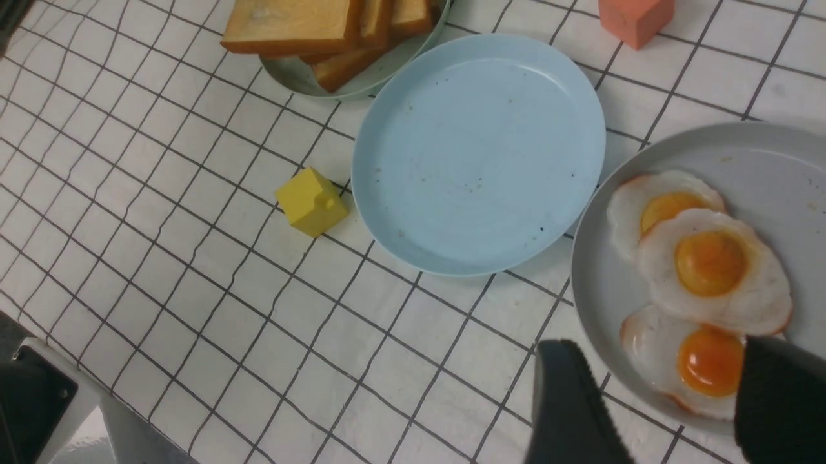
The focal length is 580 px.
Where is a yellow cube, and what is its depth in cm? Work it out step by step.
Pixel: (313, 207)
Endpoints: (292, 178), (329, 228)
Apparent span = sqrt((329 - 292)^2 + (228 - 178)^2) = 62 px
Real span: about 4.7 cm
Depth = focal length * real span / apparent span = 580 * 4.7 / 62 = 44.0 cm
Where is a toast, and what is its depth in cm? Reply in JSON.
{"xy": [276, 28], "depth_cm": 45.2}
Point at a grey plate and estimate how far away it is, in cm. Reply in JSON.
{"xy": [758, 160], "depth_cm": 36.4}
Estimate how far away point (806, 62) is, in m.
0.374
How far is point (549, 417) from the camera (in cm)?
9.0
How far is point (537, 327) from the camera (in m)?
0.385
